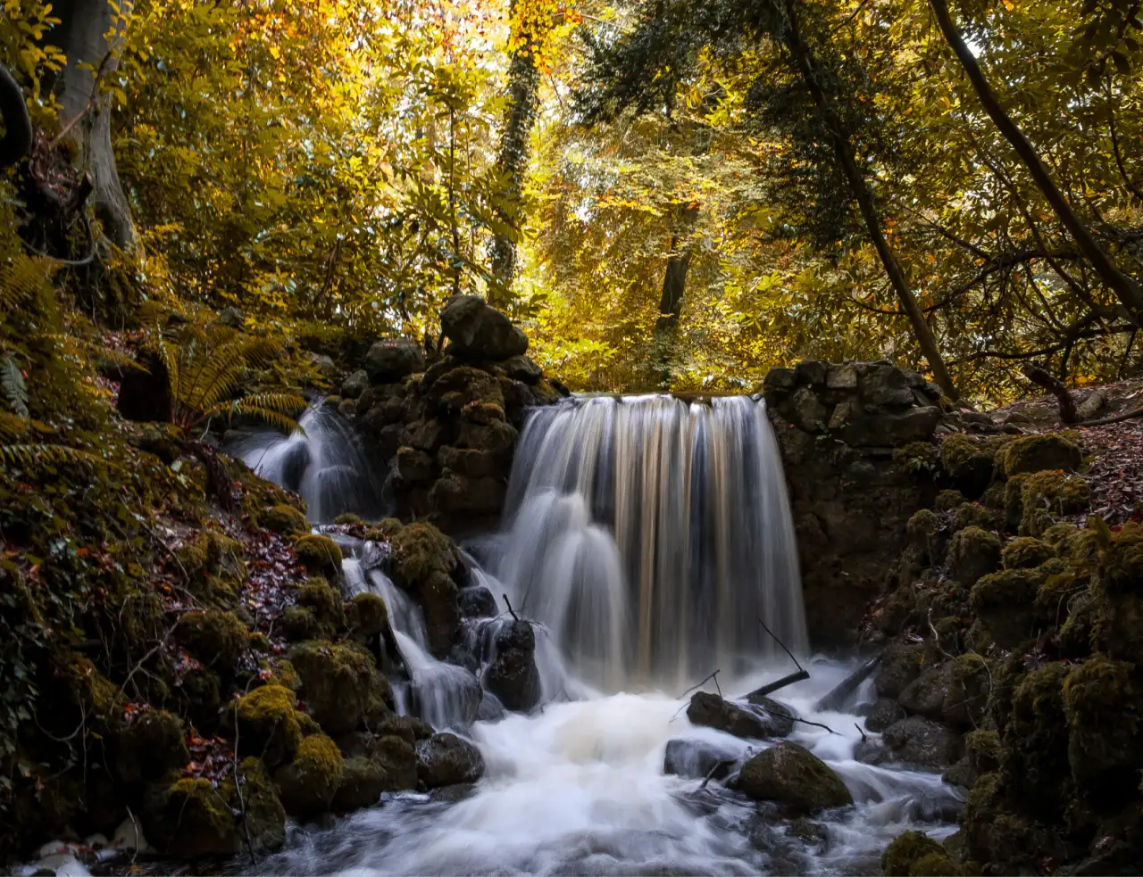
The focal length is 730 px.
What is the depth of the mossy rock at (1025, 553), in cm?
494.5
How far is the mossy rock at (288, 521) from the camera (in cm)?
593.8
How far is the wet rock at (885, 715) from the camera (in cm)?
607.0
